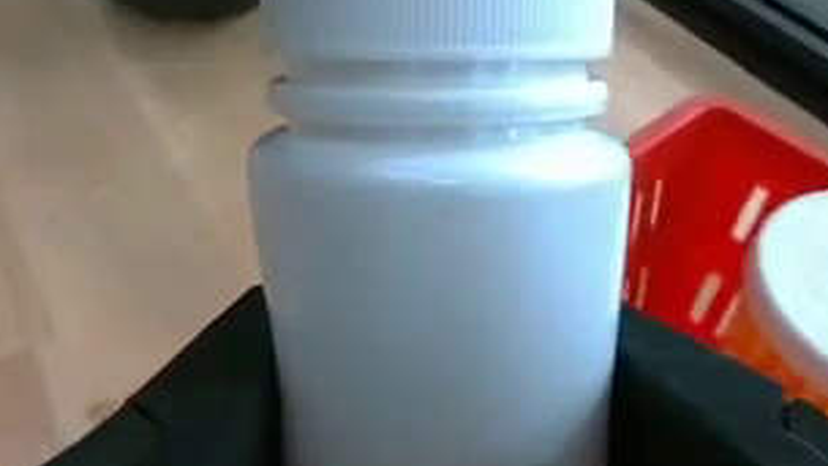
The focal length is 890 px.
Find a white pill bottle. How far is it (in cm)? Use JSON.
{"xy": [445, 249], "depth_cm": 7.4}
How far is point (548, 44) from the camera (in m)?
0.07
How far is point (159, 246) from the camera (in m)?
0.23
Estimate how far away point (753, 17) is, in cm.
28.7
